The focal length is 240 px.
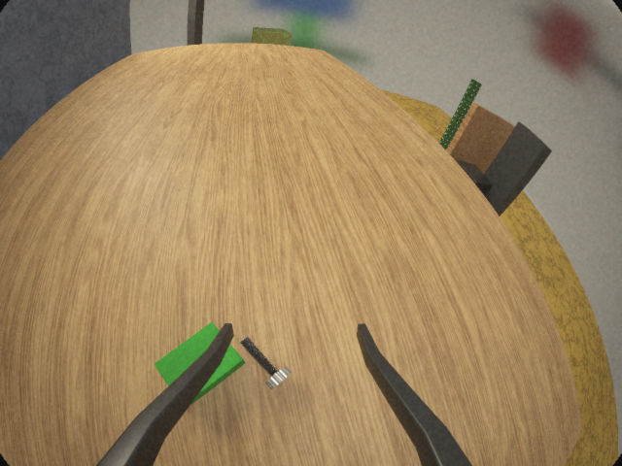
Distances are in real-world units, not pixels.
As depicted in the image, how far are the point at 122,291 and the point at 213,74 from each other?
0.626 meters

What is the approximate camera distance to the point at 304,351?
16.3cm

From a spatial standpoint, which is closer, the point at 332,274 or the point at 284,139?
the point at 332,274

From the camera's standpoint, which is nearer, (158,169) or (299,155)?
(158,169)

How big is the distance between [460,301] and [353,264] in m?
0.131

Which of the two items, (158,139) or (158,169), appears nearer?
(158,169)

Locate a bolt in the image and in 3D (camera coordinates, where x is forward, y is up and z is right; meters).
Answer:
(265, 364), at (0.141, -0.089, -0.030)

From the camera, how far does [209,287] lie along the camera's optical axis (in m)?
0.179

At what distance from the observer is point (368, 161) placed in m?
0.343

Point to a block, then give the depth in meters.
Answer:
(191, 352), 0.127 meters

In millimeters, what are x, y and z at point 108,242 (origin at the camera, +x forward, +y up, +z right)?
(178, -9, -205)

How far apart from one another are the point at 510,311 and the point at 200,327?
1.145 ft

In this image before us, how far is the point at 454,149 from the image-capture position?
1.234m

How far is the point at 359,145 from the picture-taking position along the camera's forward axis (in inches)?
14.62

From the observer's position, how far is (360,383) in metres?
0.153

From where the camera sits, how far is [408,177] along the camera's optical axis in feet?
1.122

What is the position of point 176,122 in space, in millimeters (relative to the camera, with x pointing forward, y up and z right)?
(328, 188, -229)

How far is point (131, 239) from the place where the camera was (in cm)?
18.7

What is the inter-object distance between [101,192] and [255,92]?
1.246 ft
